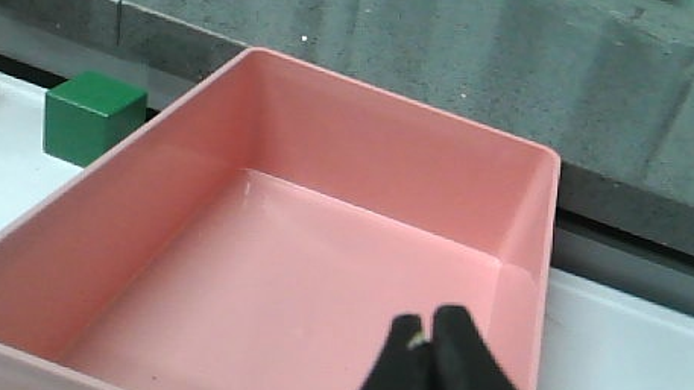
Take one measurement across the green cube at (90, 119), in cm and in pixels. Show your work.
True size ≈ 6.7 cm
Edges: (74, 163), (106, 76)
Apparent size = sqrt((106 - 74)^2 + (163 - 76)^2) = 93 px
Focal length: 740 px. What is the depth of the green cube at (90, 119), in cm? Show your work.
Depth = focal length * true size / apparent size = 740 * 6.7 / 93 = 53.3 cm
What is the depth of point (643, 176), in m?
0.553
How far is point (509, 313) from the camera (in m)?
0.441
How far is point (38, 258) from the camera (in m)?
0.343
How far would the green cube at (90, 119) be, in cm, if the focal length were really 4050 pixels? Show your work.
Depth = focal length * true size / apparent size = 4050 * 6.7 / 93 = 291.8 cm
